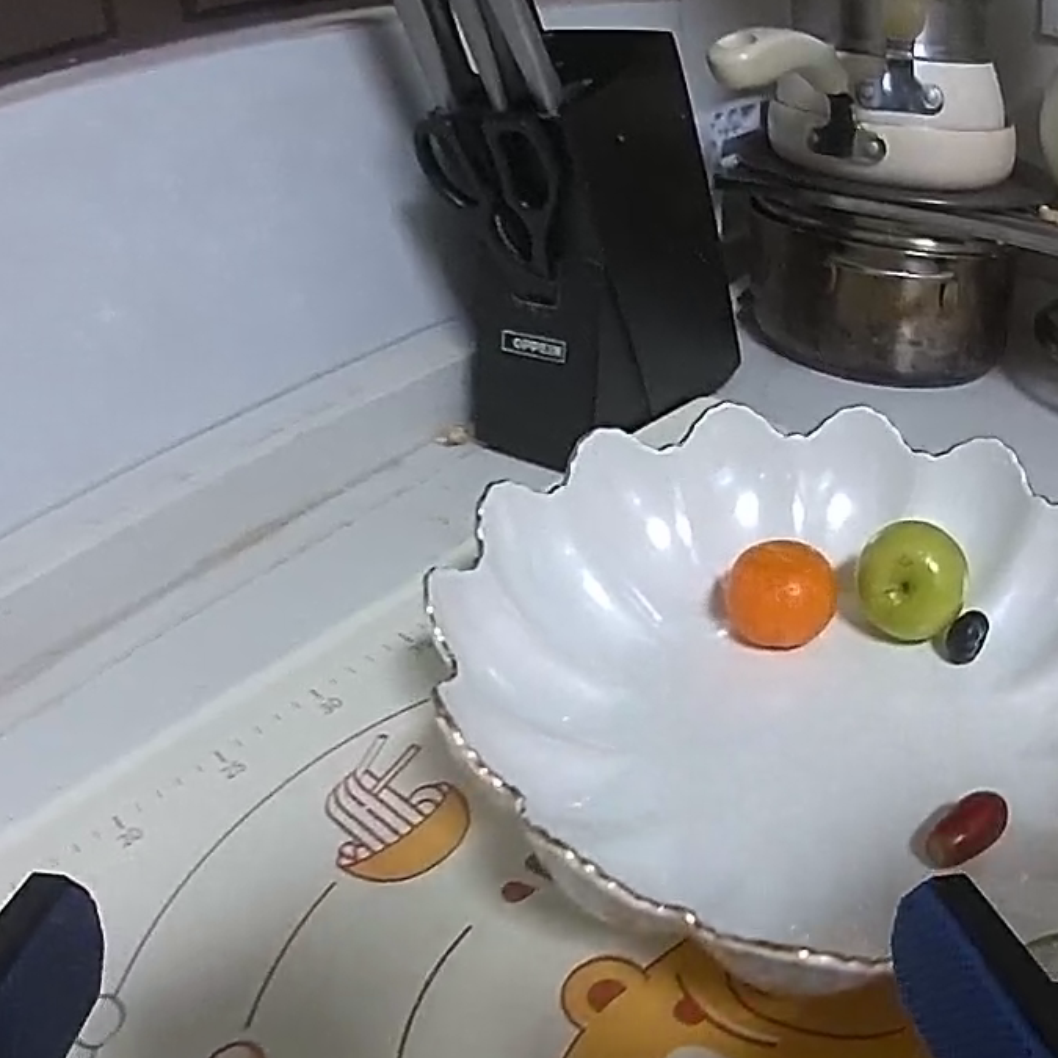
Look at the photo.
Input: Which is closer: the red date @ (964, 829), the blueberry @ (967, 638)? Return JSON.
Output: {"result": "red date"}
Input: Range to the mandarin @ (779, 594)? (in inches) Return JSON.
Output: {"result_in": 14}
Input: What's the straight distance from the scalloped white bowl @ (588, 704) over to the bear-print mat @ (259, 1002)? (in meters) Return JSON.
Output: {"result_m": 0.16}
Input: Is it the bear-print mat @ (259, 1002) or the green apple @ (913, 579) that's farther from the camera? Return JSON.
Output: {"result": "green apple"}
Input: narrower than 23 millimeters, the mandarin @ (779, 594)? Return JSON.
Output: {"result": false}
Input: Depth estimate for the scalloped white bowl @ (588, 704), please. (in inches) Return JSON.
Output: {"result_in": 14}
